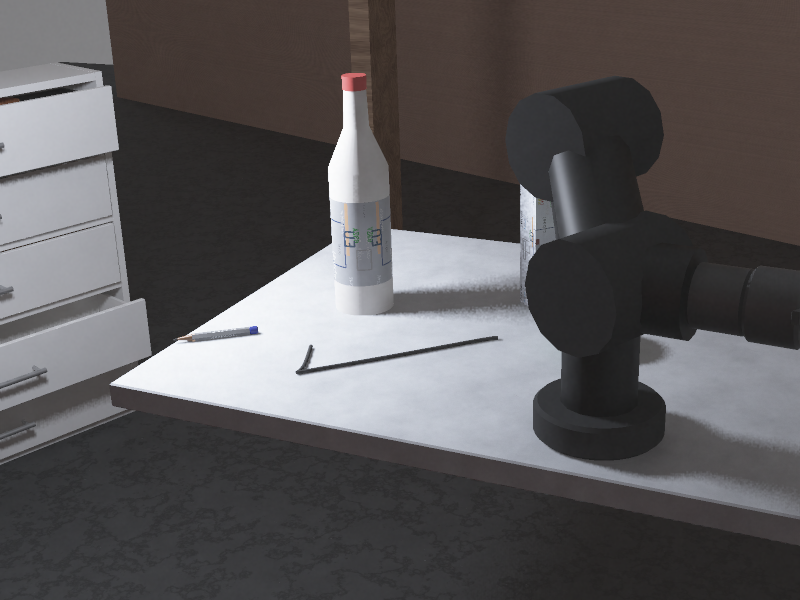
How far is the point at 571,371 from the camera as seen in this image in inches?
45.33

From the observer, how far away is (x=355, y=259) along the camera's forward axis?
1.49 meters

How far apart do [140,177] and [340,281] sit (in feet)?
10.73

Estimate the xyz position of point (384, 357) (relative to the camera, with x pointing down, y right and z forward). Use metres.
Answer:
(0.067, -0.018, 1.378)

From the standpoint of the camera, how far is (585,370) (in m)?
1.14

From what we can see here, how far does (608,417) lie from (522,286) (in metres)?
0.40

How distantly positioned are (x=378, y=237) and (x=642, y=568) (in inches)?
35.66

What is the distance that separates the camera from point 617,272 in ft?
3.06

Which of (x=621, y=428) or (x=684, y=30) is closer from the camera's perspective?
(x=621, y=428)

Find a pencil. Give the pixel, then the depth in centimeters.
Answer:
[219,334], 145.3 centimeters

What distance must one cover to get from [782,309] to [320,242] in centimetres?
294.2

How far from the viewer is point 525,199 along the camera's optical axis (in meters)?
1.48

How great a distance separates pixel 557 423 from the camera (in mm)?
1147

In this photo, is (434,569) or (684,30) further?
(684,30)

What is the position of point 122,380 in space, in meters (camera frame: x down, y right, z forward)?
(0.092, -0.318, 1.351)

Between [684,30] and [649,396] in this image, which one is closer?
[649,396]

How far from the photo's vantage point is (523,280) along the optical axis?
4.983 feet

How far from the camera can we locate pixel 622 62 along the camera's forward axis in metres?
3.87
